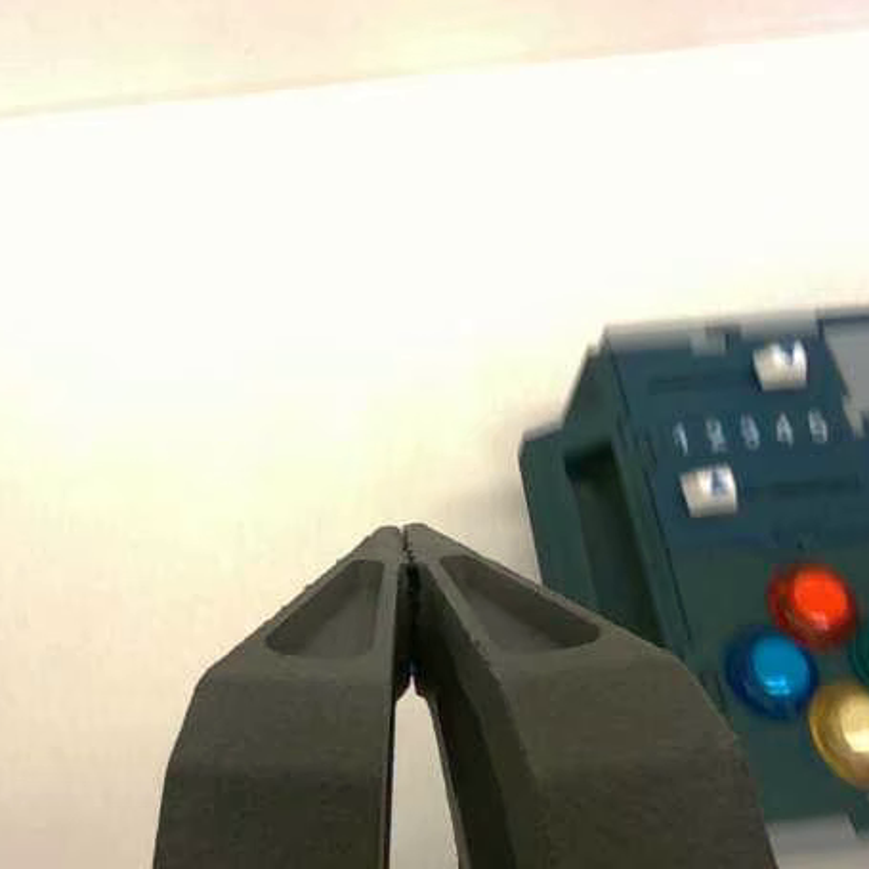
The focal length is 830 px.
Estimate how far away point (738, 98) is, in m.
0.582
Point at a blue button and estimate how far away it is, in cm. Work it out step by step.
Pixel: (770, 663)
Edge pixels: (745, 701), (799, 647)
Size in pixels = sqrt((799 - 745)^2 + (701 - 647)^2) = 76 px
Real size ≈ 2.9 cm
Distance from the camera = focal length * real size / size in pixels = 830 * 2.9 / 76 = 31.7 cm
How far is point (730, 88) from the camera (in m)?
0.586
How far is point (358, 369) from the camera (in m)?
0.481
